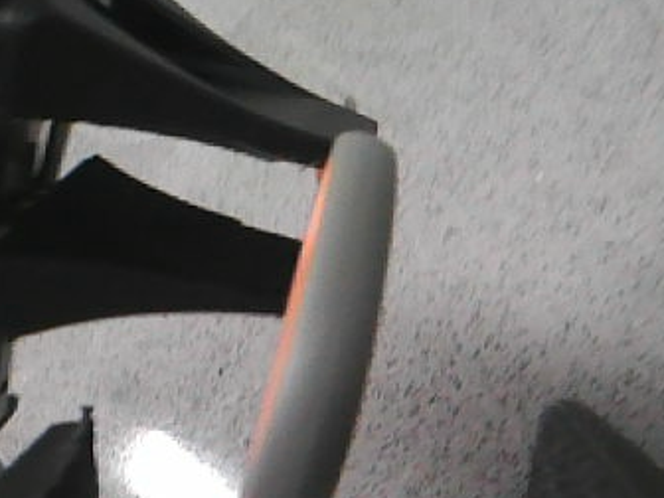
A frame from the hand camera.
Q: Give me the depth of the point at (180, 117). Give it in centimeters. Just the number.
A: 19.3
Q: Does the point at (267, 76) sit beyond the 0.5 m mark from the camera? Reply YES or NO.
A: NO
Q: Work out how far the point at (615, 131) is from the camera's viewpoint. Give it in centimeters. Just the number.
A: 43.0
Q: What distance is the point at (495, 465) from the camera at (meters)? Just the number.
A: 0.367
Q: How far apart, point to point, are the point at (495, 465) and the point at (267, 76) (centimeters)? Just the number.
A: 21.3
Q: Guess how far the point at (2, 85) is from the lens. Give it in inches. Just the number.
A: 7.3
